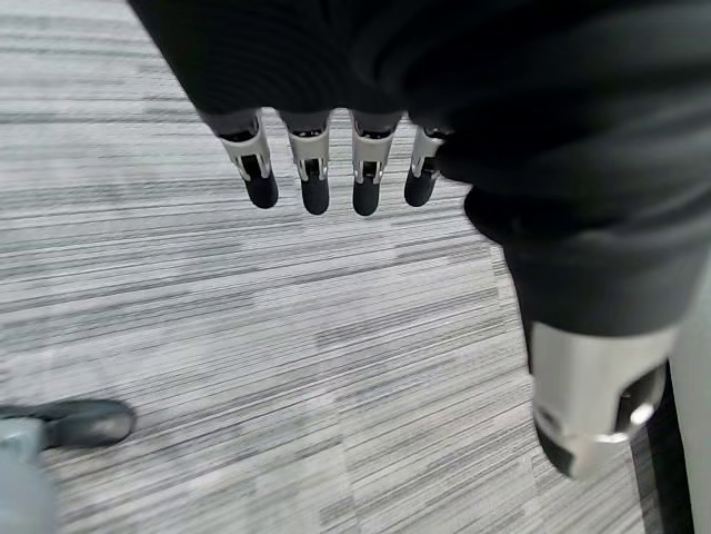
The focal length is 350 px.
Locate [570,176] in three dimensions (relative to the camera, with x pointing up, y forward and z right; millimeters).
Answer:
(17, 55, 33)

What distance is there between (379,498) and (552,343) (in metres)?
0.764

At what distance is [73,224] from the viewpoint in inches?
22.16

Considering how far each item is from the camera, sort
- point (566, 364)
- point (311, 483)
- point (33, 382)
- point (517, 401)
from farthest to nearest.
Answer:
point (517, 401), point (311, 483), point (33, 382), point (566, 364)

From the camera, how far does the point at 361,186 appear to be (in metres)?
0.179

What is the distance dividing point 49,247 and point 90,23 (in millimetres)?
406

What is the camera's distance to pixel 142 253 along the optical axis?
0.595 m

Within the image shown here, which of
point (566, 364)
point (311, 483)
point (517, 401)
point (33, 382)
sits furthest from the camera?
point (517, 401)

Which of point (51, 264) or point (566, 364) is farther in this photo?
point (51, 264)

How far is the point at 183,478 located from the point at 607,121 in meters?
0.717

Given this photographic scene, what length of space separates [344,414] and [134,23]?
2.730 feet

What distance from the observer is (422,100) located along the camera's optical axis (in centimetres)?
6.2

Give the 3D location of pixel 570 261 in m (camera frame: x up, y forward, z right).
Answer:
(0.004, 0.062, 0.037)

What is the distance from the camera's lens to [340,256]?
0.727 metres

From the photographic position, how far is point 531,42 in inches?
1.85

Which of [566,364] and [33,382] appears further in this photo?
[33,382]

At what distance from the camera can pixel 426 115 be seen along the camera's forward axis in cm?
6.6

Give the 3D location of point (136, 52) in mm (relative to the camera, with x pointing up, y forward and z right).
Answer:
(424, 630, -411)

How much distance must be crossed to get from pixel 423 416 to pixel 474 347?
0.210 metres

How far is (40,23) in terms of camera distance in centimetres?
57.6

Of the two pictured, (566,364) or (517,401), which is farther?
(517,401)

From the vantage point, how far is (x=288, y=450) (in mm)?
650

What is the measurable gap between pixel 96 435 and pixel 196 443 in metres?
0.148
